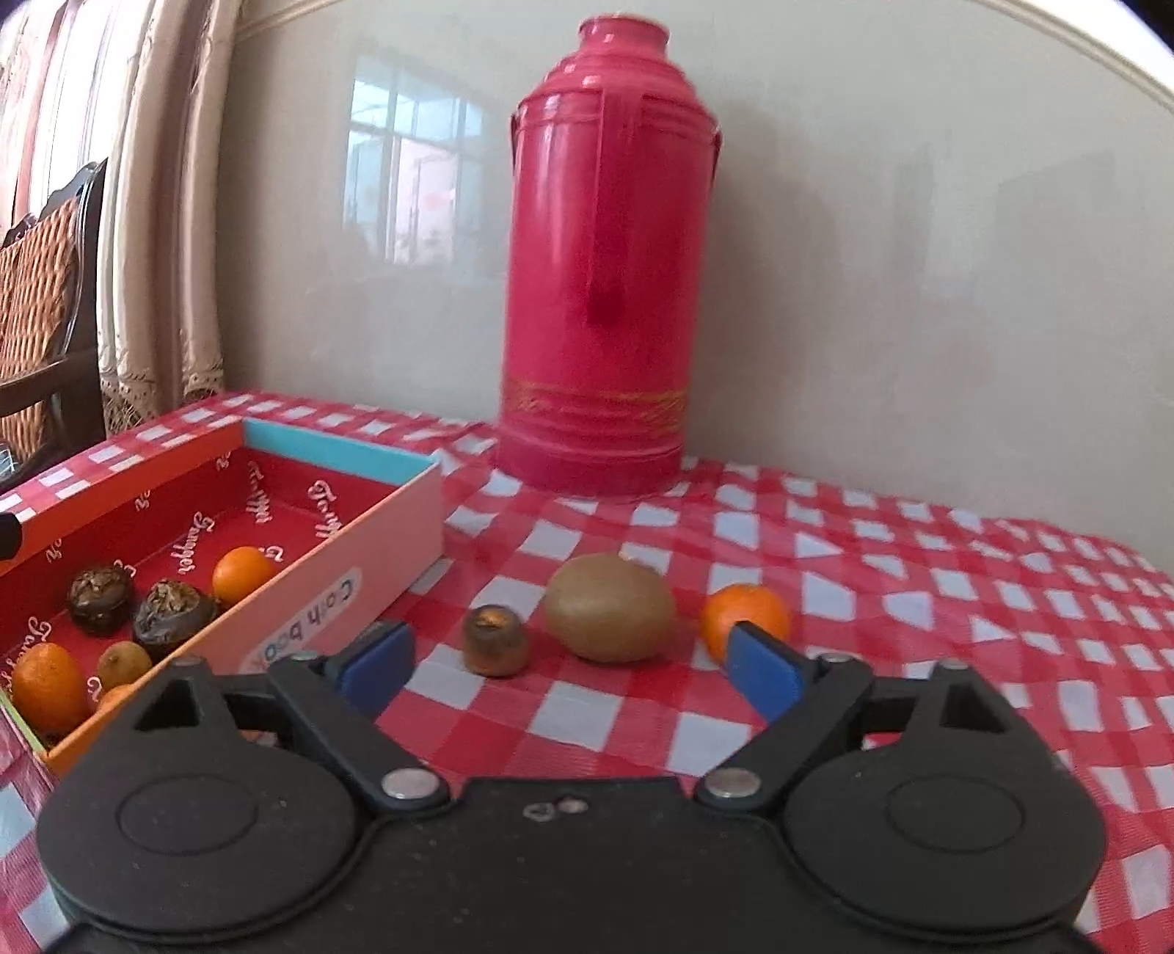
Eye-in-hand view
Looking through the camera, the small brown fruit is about 212 millimeters away.
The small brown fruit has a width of 29 millimeters.
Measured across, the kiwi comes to 59 millimeters.
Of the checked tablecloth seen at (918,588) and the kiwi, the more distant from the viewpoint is the checked tablecloth.
